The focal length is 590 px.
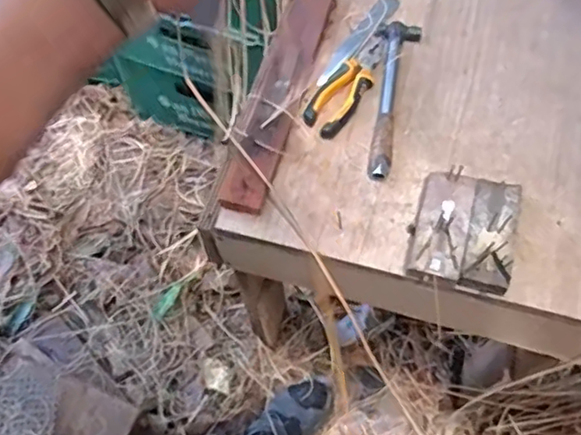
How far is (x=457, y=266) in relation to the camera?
0.612 m

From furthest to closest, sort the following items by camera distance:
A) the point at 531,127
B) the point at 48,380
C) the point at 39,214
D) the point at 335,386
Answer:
the point at 39,214, the point at 335,386, the point at 48,380, the point at 531,127

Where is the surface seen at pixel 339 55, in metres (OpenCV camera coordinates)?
(0.065, -0.212, 0.771)

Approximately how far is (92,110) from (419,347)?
105.1cm

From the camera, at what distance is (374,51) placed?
76.2 cm

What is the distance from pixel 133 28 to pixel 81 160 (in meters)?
1.267

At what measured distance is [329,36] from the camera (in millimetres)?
783

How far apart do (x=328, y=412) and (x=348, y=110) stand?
76.0cm

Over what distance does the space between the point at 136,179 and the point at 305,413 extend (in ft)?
2.387

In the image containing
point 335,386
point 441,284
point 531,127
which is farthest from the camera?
point 335,386

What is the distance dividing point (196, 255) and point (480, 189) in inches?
35.25

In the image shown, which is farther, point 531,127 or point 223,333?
point 223,333

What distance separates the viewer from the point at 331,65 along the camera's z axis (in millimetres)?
761

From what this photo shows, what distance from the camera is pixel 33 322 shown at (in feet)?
4.508

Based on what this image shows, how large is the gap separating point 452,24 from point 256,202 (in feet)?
1.242

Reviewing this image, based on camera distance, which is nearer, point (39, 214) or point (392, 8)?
point (392, 8)

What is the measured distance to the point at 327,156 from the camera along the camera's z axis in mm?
707

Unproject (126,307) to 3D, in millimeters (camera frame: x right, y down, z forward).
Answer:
(-381, 211, 1389)

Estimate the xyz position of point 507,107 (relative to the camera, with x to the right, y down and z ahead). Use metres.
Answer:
(0.273, -0.138, 0.725)

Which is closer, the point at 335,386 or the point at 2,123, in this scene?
the point at 2,123

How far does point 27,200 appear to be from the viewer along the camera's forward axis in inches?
60.74

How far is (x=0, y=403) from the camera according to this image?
3.669ft

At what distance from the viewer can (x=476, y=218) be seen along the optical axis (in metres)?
0.638
